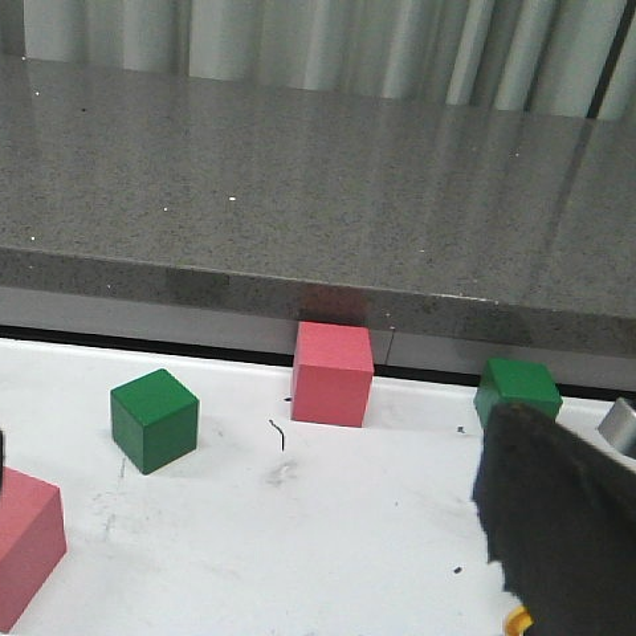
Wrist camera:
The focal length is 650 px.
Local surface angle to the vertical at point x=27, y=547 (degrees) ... 1
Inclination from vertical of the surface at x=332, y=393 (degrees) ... 1
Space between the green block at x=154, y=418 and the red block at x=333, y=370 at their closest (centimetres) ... 8.3
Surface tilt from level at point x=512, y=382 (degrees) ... 2
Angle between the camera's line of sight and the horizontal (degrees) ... 34
